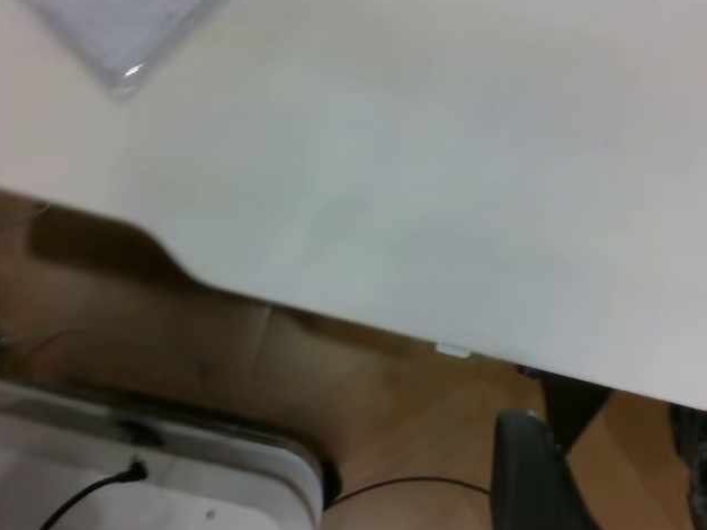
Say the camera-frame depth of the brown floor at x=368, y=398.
124.7 cm.
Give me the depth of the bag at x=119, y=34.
43.1 cm.
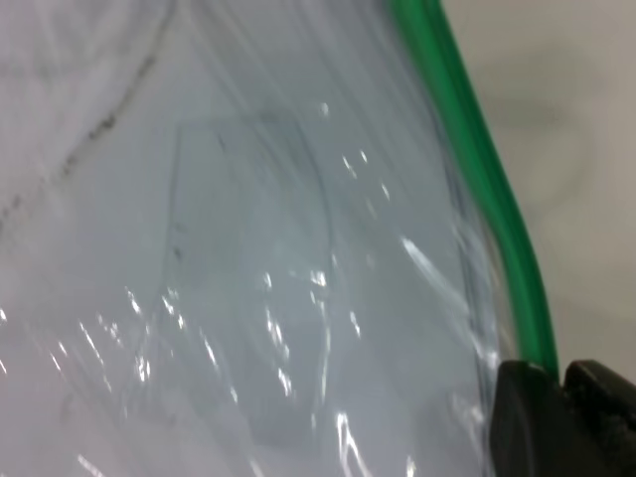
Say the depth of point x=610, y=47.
20.6 cm.
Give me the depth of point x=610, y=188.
19.2 cm.
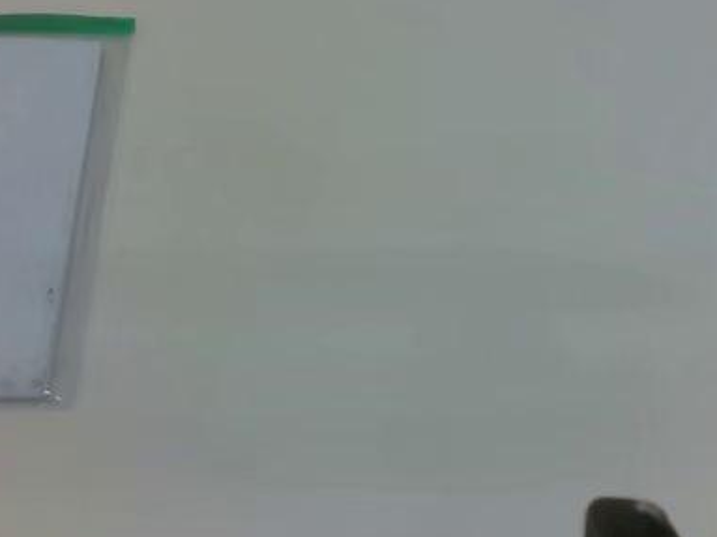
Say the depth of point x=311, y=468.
50.0 cm.
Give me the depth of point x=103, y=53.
62.1 cm.
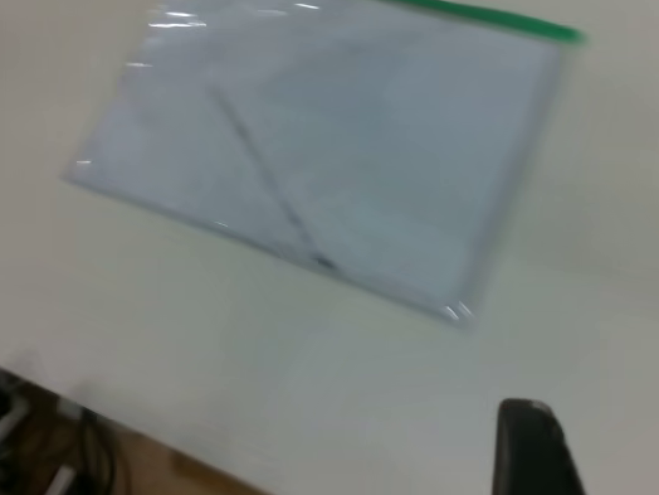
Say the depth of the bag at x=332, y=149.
54.0 cm.
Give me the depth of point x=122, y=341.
51.3 cm.
